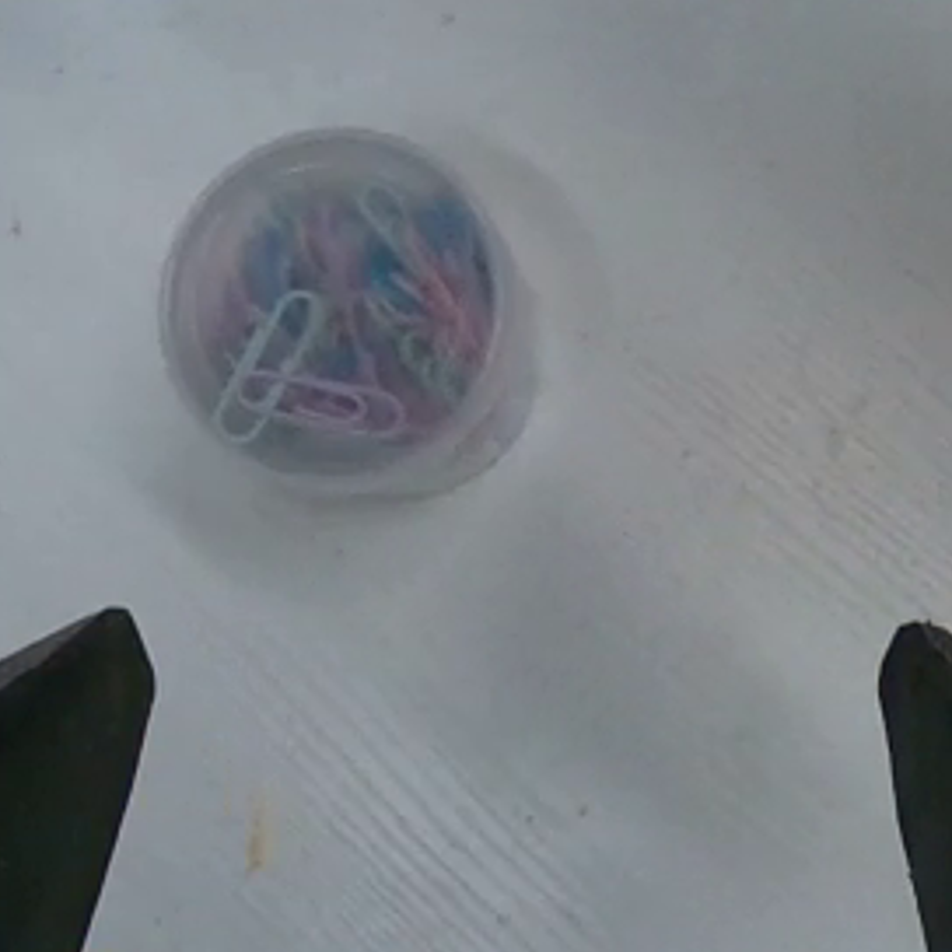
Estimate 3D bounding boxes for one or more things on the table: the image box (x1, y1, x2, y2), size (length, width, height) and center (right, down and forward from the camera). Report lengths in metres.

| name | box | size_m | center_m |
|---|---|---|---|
| clear paper clip container | [161, 130, 536, 497] | [0.071, 0.060, 0.042] | [-0.024, -0.030, 0.259] |

